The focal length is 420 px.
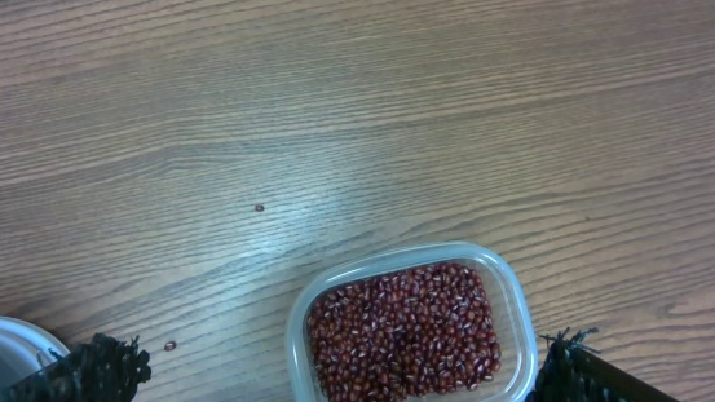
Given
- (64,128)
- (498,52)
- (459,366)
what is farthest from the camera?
(498,52)

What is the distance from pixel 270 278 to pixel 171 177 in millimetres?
115

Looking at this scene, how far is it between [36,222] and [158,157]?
4.12 inches

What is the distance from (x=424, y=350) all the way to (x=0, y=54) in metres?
0.412

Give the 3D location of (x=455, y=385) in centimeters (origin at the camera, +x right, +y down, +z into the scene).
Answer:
(7.0, 13.1, 29.8)

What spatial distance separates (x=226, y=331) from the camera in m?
0.320

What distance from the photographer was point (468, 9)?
15.42 inches

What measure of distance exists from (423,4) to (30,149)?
35.5 cm

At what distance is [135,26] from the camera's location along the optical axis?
34.9 cm

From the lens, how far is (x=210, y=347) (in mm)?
317

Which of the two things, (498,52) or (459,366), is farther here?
(498,52)

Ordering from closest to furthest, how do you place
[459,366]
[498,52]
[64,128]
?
1. [459,366]
2. [64,128]
3. [498,52]

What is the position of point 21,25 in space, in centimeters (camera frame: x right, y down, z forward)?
(-28.0, -14.6, 33.7)

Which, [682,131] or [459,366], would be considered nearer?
[459,366]

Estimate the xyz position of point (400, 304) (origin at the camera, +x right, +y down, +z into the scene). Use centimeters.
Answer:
(3.2, 7.7, 31.3)

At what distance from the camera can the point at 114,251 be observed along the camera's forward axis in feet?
1.046

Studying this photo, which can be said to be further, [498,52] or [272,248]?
[498,52]

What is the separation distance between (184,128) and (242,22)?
10.7 centimetres

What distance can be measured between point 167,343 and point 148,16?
0.893 ft

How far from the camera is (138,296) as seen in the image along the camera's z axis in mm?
316

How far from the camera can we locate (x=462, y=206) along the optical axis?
36.1 cm

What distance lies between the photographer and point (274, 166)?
345mm

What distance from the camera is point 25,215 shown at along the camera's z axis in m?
0.314
